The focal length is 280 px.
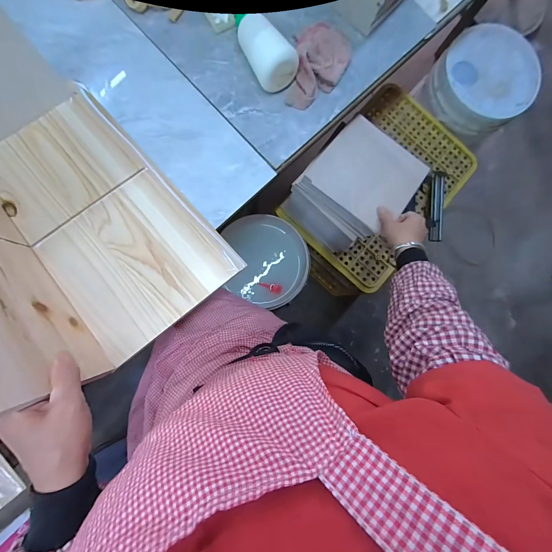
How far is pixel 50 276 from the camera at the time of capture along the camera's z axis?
1.244 ft

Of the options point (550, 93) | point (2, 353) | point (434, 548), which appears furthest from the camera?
point (550, 93)

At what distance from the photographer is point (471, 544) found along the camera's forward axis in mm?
115

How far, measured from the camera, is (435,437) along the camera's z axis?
170mm

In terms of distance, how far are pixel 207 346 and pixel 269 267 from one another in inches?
14.96

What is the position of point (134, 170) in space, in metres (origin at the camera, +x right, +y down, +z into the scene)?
(-0.203, -0.151, 0.407)

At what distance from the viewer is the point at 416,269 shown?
1.449ft

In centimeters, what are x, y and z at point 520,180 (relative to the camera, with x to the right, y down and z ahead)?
(108.7, -42.5, 125.9)

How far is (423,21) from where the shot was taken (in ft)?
1.642

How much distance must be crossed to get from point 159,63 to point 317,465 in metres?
0.564

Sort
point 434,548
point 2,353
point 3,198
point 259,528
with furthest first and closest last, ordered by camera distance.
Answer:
1. point 3,198
2. point 2,353
3. point 259,528
4. point 434,548

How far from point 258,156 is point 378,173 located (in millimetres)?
291

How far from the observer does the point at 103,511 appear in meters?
0.215

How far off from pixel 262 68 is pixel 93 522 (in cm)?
54.0

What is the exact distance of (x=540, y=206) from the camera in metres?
1.228

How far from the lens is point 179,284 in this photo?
0.399 m

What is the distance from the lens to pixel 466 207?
4.335 feet

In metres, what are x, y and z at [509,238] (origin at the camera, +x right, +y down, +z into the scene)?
(1.029, -0.164, 1.251)

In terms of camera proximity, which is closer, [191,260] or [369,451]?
[369,451]

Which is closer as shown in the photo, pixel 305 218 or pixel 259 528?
pixel 259 528

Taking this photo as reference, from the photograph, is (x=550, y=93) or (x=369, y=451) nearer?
(x=369, y=451)

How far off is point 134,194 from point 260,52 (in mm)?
274

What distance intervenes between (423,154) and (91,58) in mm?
903
